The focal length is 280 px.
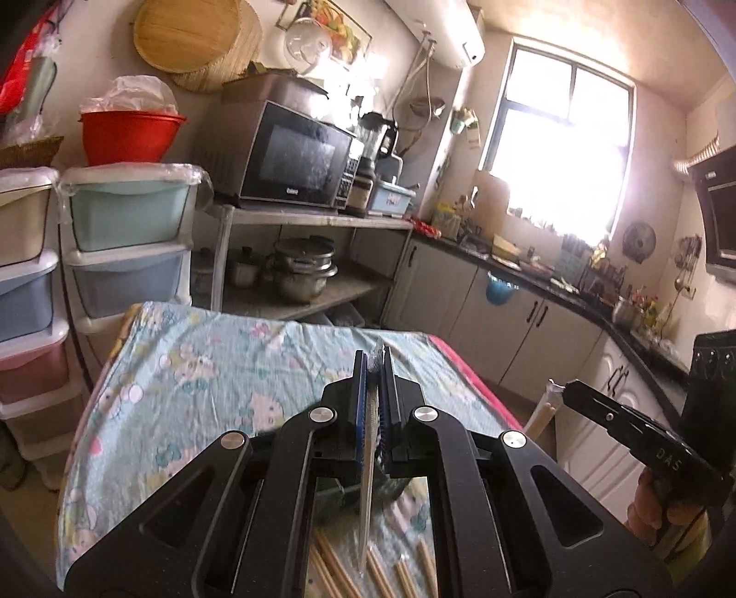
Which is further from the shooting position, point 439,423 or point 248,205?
point 248,205

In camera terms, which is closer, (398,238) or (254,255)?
(254,255)

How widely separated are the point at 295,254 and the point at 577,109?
234.2cm

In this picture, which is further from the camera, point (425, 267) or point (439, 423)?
point (425, 267)

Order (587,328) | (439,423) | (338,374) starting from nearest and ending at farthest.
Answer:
(439,423), (338,374), (587,328)

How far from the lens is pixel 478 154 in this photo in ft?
5.89

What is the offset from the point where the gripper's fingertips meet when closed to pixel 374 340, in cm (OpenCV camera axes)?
(1.9, 7.9, 55.2)

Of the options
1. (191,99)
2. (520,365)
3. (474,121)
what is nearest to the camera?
(191,99)

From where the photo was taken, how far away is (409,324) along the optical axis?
171.0 centimetres

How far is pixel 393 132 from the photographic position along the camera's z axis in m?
1.04

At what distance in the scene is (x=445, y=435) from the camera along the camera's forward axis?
0.220 feet

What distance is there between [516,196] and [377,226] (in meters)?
1.29

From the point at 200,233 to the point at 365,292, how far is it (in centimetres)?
82.0

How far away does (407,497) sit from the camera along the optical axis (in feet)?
1.01

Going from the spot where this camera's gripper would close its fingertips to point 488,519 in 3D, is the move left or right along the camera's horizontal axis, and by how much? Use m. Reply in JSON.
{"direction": "right", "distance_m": 0.025}

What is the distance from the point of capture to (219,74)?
2.020 feet

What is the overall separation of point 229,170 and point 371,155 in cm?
61.8

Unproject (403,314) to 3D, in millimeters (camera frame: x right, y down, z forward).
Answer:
(220, 131, 1719)

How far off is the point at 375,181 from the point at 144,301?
36.28 inches

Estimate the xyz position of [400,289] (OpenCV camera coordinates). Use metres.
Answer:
(0.201, -0.025, 1.687)

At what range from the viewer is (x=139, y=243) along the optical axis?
0.47 metres

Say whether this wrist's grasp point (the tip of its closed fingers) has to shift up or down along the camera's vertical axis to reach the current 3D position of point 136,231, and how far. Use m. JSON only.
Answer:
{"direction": "up", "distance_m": 0.166}

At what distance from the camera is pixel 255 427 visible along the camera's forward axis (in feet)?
1.16

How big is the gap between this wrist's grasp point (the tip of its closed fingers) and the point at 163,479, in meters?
0.31

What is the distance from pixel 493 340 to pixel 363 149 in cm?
118.8

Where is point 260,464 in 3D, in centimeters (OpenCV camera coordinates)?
(-2.8, 4.5, 6.1)

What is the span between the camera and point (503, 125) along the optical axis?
175.2 centimetres
